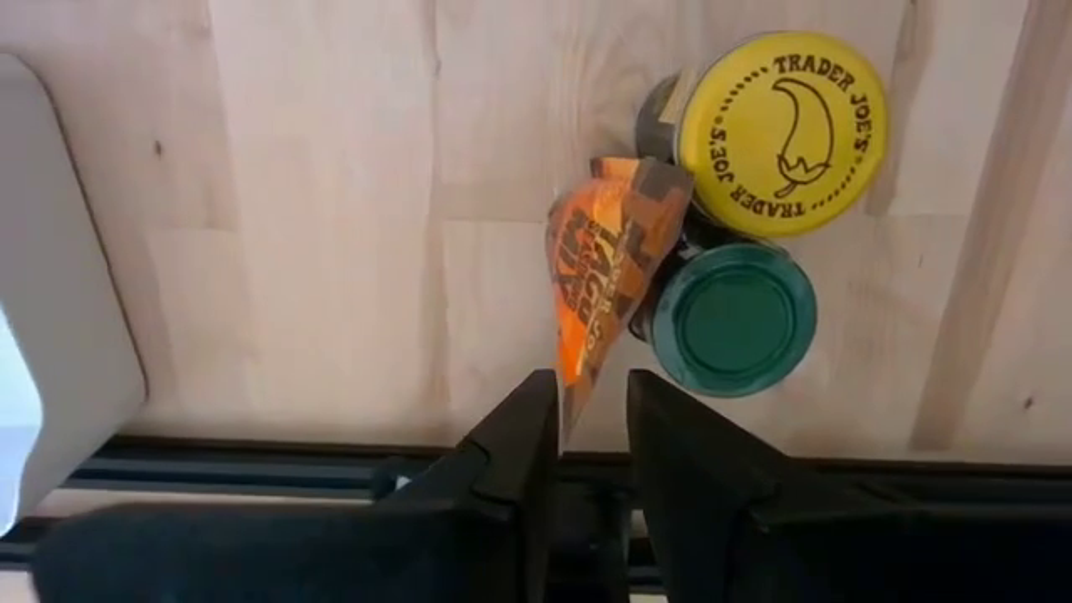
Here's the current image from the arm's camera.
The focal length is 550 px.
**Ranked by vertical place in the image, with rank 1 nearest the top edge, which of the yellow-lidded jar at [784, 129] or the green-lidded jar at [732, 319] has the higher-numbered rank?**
the green-lidded jar

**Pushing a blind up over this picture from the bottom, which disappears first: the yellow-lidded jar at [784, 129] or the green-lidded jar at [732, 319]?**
the green-lidded jar

